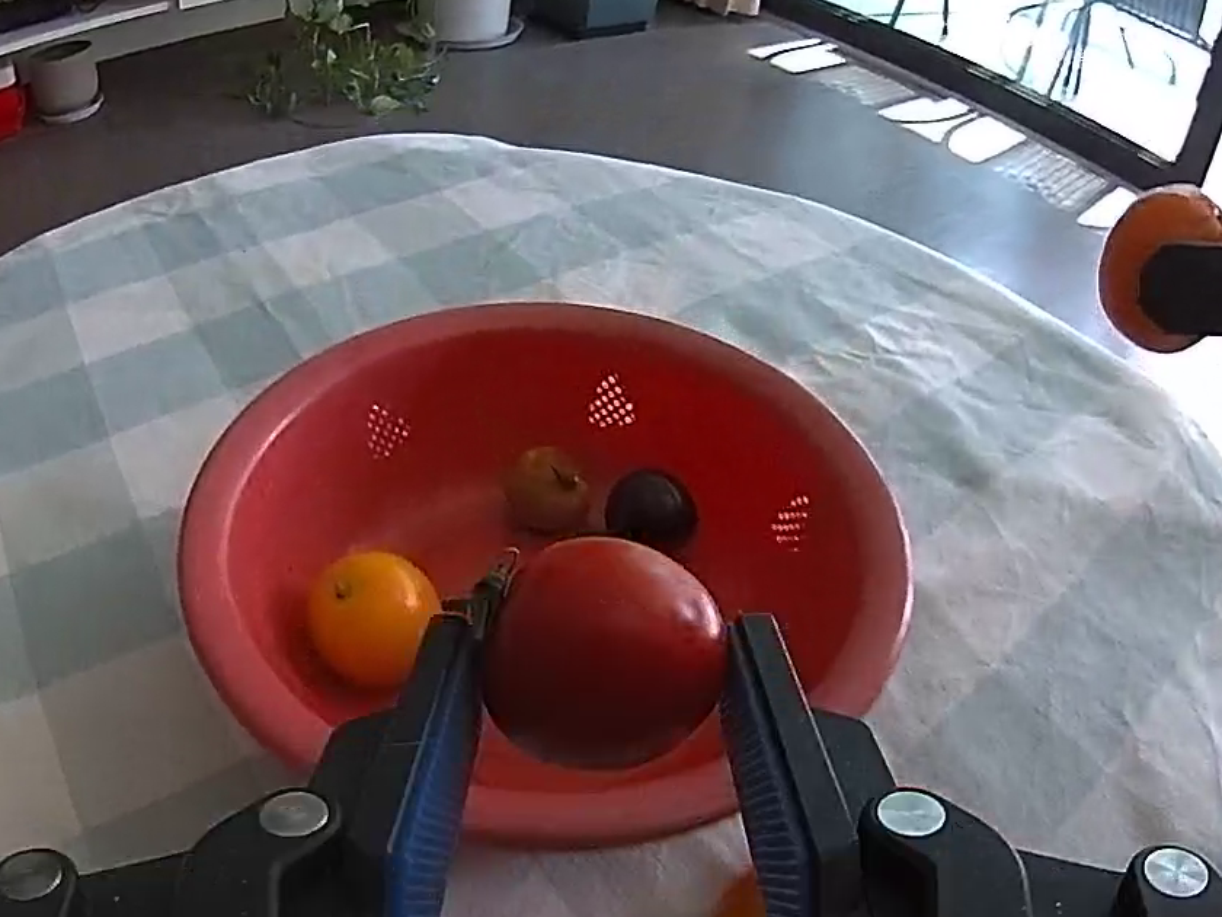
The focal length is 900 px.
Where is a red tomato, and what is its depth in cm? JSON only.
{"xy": [604, 670], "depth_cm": 10.6}
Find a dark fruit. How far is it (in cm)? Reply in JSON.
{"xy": [651, 505], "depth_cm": 29.2}
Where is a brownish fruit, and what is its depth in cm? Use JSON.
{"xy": [546, 488], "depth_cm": 29.8}
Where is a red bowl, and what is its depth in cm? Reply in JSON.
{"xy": [335, 488], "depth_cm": 28.2}
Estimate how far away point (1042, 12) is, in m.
2.153
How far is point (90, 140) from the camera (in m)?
1.595
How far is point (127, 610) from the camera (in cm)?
26.3
